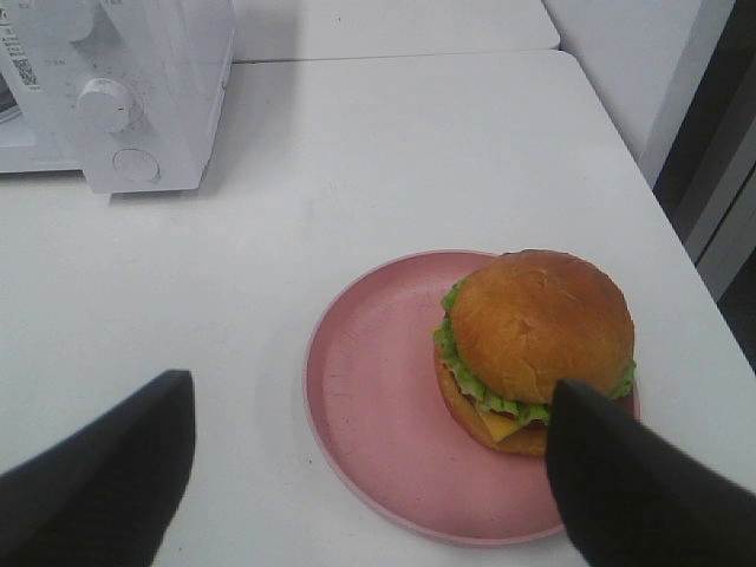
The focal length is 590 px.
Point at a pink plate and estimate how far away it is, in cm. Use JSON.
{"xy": [390, 437], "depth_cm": 37.1}
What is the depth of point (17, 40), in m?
0.413
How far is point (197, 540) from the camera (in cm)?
34.1
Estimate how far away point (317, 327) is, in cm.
40.2
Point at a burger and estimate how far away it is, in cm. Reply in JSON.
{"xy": [539, 318], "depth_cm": 31.2}
